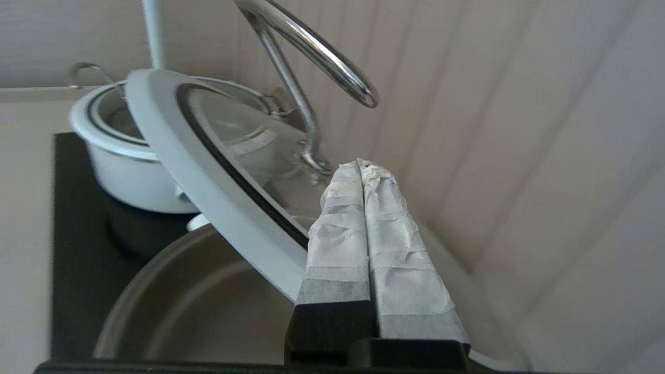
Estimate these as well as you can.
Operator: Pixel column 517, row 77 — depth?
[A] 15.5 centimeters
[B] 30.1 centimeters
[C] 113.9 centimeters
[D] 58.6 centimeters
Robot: B
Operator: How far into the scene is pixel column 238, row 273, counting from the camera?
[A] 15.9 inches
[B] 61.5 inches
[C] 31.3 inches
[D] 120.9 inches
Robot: A
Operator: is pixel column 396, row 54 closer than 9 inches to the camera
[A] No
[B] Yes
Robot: A
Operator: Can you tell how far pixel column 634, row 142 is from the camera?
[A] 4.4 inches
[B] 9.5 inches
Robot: B
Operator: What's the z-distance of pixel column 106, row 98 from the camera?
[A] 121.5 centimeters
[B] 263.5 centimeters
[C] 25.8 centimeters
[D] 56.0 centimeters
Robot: D
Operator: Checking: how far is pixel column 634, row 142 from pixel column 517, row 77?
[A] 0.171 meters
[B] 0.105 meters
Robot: B
